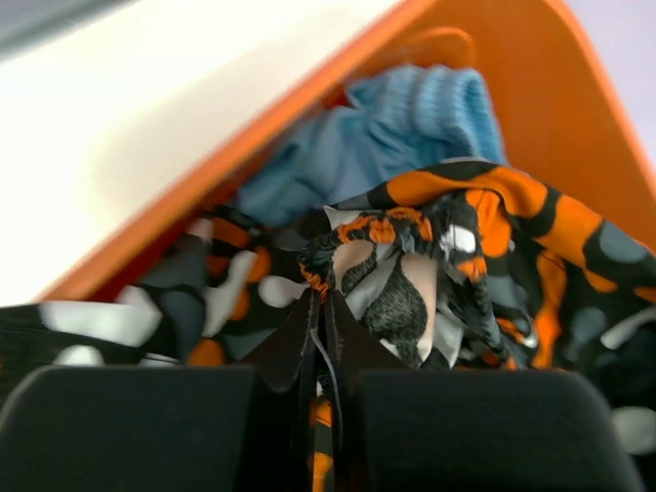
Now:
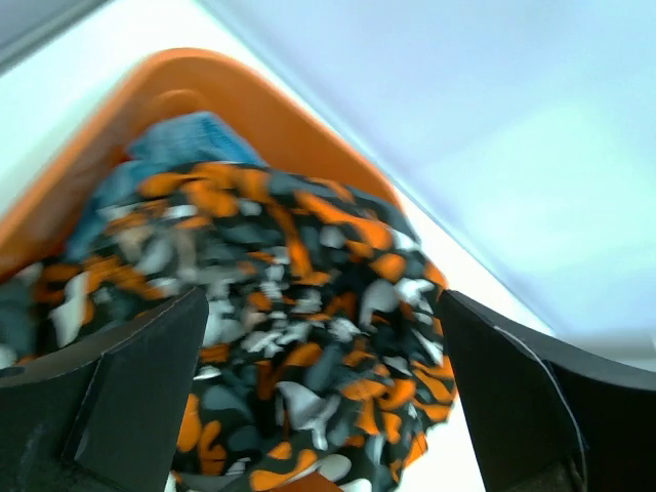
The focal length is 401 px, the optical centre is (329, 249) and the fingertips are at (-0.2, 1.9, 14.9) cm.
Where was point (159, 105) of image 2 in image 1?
[414, 43]
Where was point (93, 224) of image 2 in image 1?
[278, 178]
